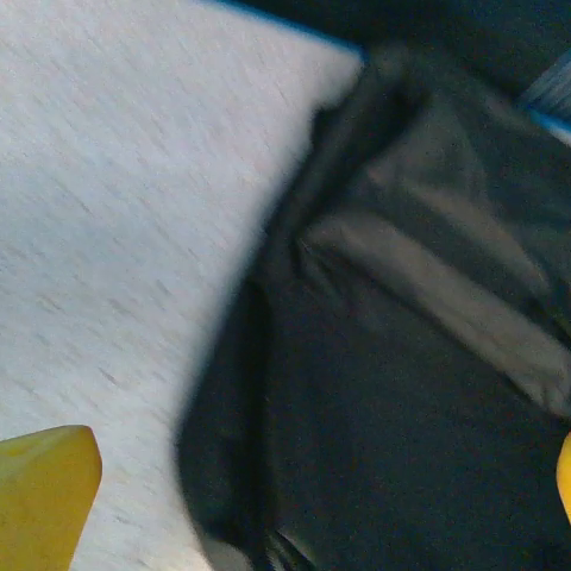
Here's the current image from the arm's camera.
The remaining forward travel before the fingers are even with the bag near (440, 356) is 17.7 centimetres.
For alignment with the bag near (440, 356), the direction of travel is right.
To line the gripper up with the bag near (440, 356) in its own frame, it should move 7.2 centimetres right and 10.2 centimetres down.
